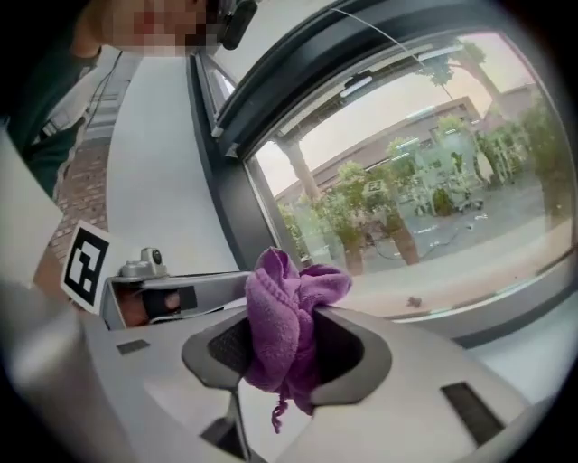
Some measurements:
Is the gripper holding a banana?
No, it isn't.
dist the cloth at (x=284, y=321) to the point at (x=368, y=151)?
0.298 m
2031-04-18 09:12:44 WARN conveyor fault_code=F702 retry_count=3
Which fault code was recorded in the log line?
The fault code recorded was F702.
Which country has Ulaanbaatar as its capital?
Mongolia
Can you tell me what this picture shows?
A gripper holds a bunched-up purple cloth beside a large window, with green plants visible through the glass and a person at the upper left.
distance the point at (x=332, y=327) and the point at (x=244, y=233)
0.308 m
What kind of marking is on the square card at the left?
A black-and-white blocky marker pattern
